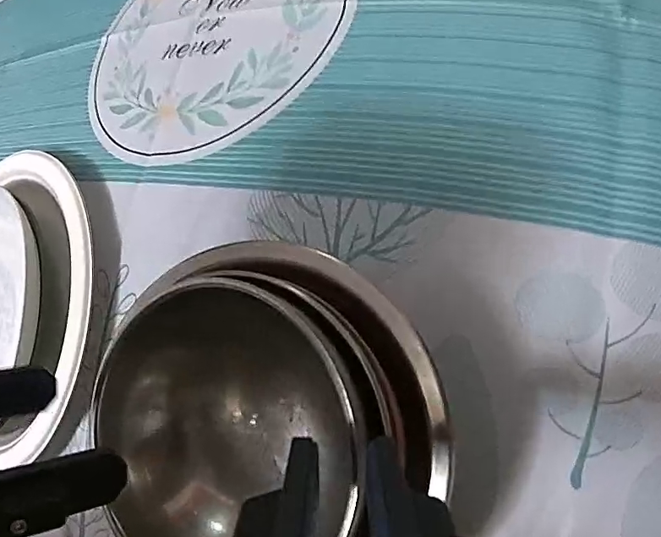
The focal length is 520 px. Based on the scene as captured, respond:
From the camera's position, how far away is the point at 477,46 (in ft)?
0.76

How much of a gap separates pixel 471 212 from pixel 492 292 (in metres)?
0.04

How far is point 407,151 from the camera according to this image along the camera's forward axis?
231mm

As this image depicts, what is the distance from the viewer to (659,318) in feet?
0.57

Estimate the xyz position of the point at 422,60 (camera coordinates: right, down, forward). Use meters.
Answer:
(0.045, -0.104, 0.240)

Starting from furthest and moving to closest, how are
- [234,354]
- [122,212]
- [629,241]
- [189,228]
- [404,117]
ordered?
[122,212], [189,228], [404,117], [629,241], [234,354]

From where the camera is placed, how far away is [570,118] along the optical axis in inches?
8.15

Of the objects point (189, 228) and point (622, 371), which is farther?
point (189, 228)

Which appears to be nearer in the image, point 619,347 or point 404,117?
point 619,347

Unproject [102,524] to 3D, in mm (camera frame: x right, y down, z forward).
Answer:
(-130, 141, 245)

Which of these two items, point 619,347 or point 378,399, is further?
point 619,347

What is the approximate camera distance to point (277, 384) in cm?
15.4

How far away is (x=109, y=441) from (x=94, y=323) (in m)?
0.12

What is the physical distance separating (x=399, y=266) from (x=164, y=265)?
0.414ft

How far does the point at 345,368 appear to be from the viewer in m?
0.14

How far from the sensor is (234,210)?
25.7 centimetres

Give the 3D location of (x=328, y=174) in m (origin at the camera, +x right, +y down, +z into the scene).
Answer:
(-0.001, -0.045, 0.243)

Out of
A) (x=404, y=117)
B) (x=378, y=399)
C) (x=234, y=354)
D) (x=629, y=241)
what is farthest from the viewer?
(x=404, y=117)

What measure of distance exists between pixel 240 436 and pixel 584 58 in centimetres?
22.2

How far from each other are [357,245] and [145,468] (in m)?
0.13

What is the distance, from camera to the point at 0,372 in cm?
15.8

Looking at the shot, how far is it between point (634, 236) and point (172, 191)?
9.09 inches

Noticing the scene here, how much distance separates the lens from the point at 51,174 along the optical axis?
0.29m
